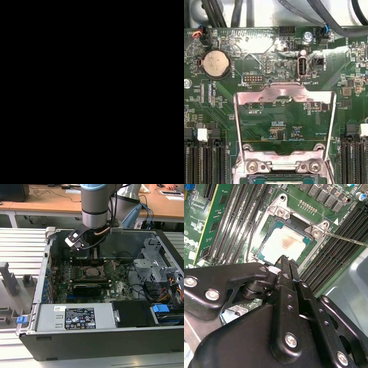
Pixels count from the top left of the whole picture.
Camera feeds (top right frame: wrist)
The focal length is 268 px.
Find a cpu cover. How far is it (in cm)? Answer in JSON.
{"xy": [282, 95], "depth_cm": 19.4}
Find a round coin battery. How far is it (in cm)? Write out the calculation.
Pixel: (216, 63)
Edge pixels: (205, 53), (227, 74)
Size in the image = sqrt((227 - 205)**2 + (74 - 53)**2) = 30 px
Actual size ~ 2.3 cm
Depth = focal length * actual size / size in the image = 268 * 2.3 / 30 = 20.5 cm
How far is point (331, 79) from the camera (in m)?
0.206
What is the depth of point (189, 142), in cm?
19.6
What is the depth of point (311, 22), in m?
0.213
